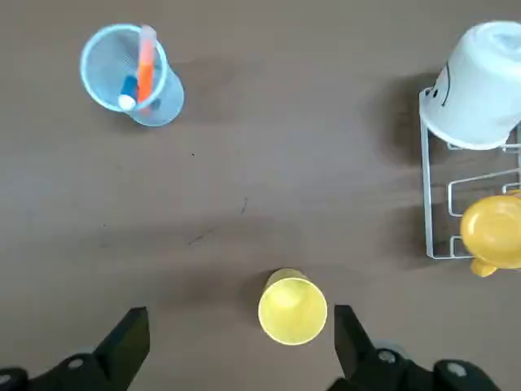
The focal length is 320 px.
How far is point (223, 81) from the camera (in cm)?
41.9
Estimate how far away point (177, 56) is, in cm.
41.9
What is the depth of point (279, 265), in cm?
42.8
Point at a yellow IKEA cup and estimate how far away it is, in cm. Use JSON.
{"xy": [292, 308], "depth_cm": 39.6}
